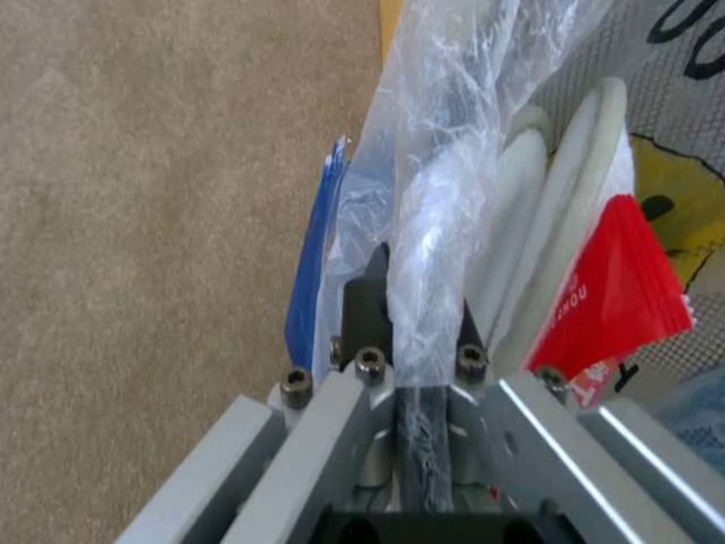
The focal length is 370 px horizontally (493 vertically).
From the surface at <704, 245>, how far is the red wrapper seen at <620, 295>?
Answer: I'd say 9.9 cm.
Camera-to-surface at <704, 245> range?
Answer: It's roughly 17.4 cm from the lens.
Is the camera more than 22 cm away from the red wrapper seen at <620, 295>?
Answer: nope
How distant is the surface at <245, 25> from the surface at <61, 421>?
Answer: approx 45.2 cm
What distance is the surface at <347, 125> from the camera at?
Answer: Close to 53.5 cm.
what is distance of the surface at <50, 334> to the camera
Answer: It's about 36.3 cm away.
